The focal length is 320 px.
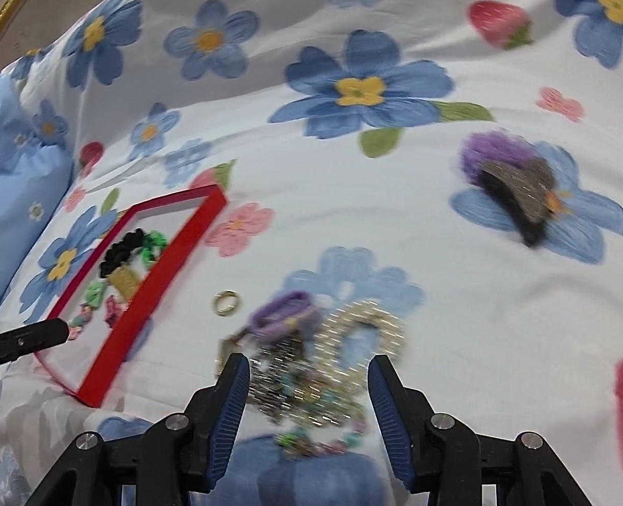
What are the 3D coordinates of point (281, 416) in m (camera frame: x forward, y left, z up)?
(0.173, 0.018, -0.098)

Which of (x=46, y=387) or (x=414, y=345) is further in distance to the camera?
(x=46, y=387)

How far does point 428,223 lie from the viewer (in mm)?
247

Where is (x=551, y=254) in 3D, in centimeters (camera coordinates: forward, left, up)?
(18.7, -17.8, 0.3)

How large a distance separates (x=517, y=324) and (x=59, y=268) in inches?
26.34

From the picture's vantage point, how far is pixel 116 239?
1.419 ft

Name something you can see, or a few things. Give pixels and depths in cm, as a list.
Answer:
- black-and-purple hair clip (511, 187): 21.6 cm

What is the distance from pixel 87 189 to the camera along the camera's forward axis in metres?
0.604

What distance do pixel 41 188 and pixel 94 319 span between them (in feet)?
1.831

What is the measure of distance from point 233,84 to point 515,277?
21.35 inches

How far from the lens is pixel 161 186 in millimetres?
511

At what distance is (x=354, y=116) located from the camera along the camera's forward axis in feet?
1.351

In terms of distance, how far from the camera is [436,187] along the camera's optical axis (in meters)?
0.277

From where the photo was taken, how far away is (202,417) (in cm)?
7.6

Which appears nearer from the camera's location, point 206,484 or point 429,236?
point 206,484

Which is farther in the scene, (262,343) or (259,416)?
(262,343)

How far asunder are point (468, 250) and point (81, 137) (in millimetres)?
874

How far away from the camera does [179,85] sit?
524 mm
